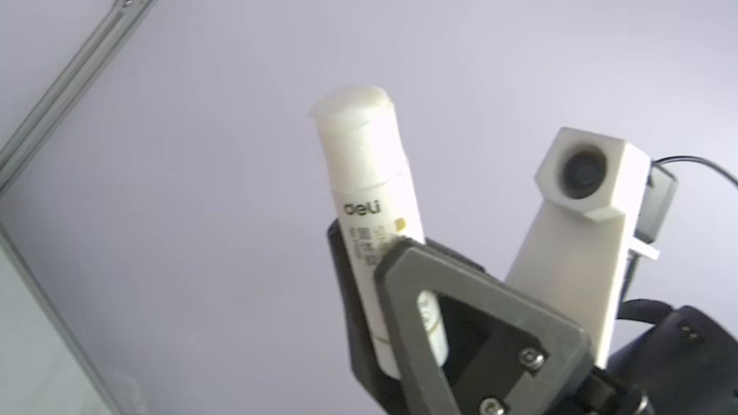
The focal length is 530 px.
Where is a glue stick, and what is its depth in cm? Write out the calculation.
Pixel: (378, 216)
Endpoints: (344, 240), (421, 220)
Size in the image = sqrt((421 - 344)^2 + (240 - 220)^2) = 80 px
Actual size: about 2.5 cm
Depth = focal length * actual size / size in the image = 530 * 2.5 / 80 = 16.6 cm
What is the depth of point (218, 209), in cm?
73.9
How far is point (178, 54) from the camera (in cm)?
77.2
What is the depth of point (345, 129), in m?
0.15
